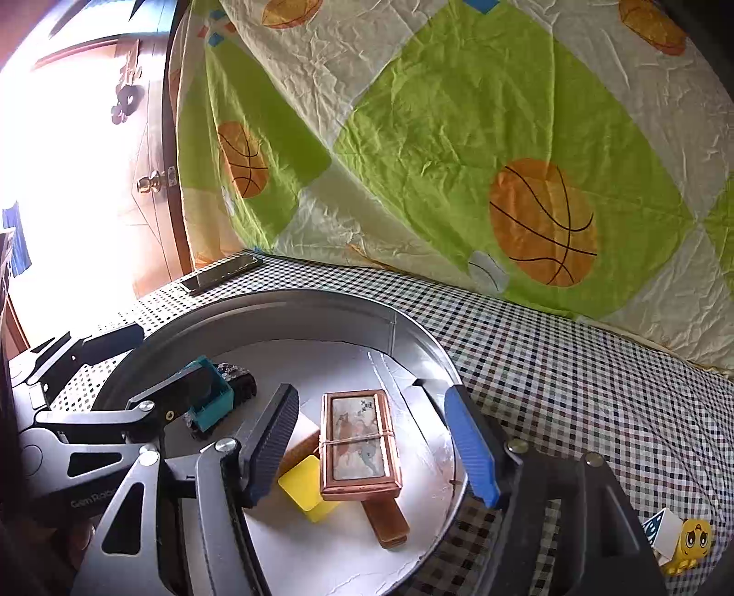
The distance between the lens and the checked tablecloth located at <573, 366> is 26.0 cm.
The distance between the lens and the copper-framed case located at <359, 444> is 14.6 cm.
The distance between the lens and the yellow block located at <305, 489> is 13.5 cm.
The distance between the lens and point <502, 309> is 36.6 cm.
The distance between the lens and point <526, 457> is 6.6 cm.
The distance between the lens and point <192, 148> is 46.1 cm.
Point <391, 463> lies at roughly 13.4 cm from the camera.
